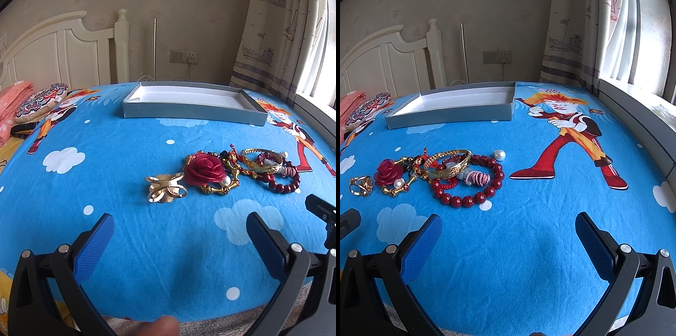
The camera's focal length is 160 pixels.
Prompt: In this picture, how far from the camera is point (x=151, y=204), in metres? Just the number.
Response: 0.163

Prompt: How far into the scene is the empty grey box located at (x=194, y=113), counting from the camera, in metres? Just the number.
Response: 0.282

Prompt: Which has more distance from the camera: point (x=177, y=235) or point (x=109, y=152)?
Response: point (x=109, y=152)

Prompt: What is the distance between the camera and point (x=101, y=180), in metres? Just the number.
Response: 0.186

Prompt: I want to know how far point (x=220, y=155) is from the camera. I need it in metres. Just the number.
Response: 0.207

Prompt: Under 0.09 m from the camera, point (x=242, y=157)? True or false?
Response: False.

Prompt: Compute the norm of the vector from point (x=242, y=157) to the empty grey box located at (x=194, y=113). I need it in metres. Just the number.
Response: 0.130

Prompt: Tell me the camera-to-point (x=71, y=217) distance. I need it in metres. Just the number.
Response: 0.147

